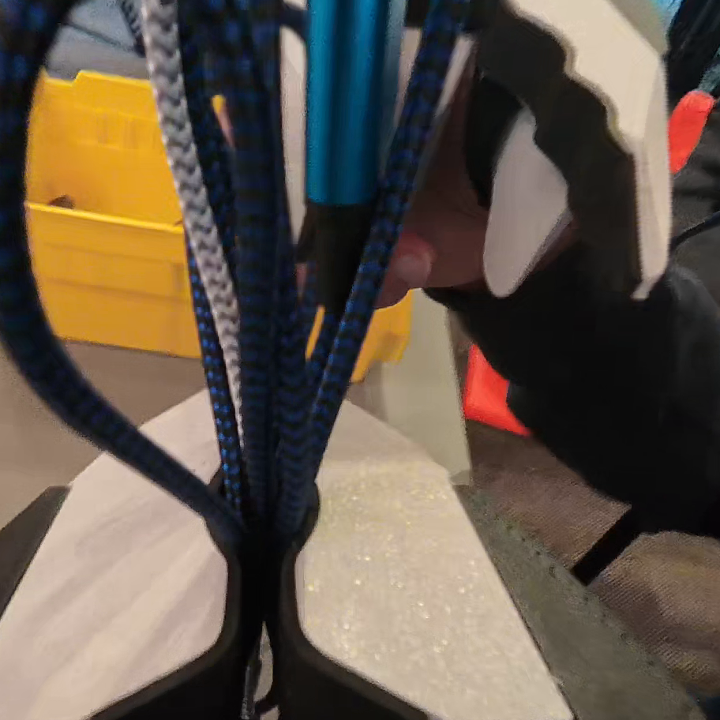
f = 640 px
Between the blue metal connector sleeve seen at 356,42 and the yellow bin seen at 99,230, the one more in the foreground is the blue metal connector sleeve.
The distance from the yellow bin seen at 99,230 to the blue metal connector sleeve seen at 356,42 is 32.0 centimetres.
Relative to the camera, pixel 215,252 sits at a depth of 7.3 centimetres.
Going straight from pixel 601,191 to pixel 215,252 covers 7.5 centimetres.
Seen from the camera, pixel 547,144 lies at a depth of 14.3 centimetres.
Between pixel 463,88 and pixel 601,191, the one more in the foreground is pixel 601,191.
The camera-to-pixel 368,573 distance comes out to 7.8 centimetres.
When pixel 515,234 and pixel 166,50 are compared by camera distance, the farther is pixel 515,234.
